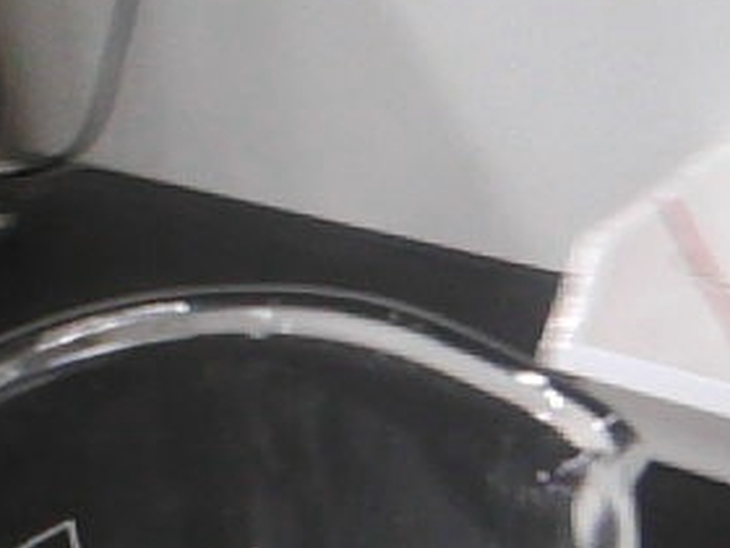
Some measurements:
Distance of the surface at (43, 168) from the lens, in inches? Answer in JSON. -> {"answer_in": 43}
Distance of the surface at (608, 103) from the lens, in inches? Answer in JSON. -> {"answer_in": 35}
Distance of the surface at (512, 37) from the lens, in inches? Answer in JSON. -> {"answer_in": 36}
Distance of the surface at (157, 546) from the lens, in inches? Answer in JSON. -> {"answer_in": 5}
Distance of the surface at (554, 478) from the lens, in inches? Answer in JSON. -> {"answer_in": 4}
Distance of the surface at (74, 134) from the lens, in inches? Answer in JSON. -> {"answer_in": 47}
